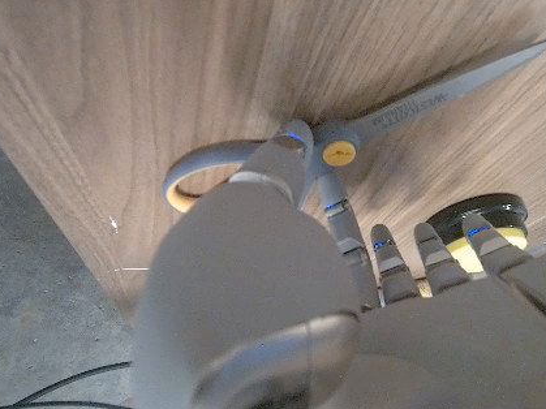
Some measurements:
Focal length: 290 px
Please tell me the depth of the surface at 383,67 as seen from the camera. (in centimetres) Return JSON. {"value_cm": 11.0}
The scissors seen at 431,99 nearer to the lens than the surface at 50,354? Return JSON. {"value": true}
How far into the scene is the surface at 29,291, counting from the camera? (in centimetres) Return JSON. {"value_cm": 76.9}
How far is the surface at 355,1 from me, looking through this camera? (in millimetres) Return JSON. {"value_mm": 94}
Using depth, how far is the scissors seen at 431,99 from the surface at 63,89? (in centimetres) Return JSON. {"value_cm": 14.6}
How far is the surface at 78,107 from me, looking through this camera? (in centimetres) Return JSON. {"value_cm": 13.6}
